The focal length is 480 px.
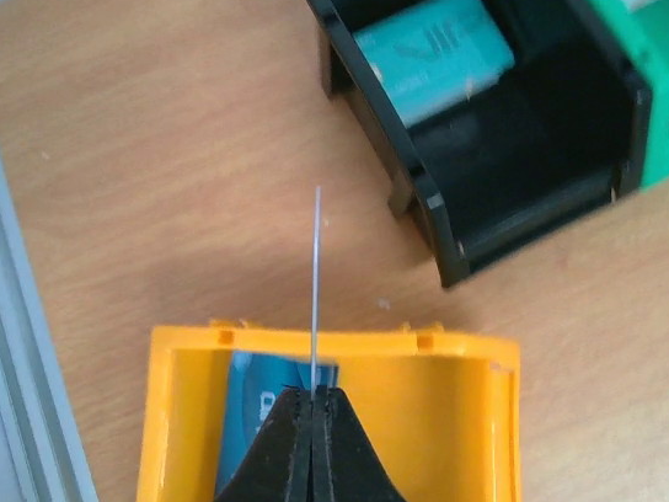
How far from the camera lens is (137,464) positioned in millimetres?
279

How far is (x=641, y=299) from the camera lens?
0.948ft

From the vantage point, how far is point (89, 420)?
284 millimetres

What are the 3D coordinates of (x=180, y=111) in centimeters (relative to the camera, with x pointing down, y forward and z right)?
(-9.3, 31.5, -10.3)

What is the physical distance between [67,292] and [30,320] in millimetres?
38

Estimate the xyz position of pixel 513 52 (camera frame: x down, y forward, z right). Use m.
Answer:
(-0.119, 0.292, 0.107)

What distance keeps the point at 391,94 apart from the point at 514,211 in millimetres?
96

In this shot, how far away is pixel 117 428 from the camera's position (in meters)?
0.283

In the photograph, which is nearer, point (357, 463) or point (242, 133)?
point (357, 463)

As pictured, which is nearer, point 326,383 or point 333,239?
point 326,383

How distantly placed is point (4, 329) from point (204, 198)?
0.546 ft

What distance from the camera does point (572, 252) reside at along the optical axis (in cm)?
29.4

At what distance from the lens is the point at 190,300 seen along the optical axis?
0.966ft

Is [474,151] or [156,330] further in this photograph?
[474,151]

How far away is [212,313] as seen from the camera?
0.293 m

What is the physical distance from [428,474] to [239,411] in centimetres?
11.2

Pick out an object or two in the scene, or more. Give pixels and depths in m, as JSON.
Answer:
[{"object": "yellow bin", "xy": [448, 446], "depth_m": 0.274}]

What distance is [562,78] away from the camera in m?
0.265
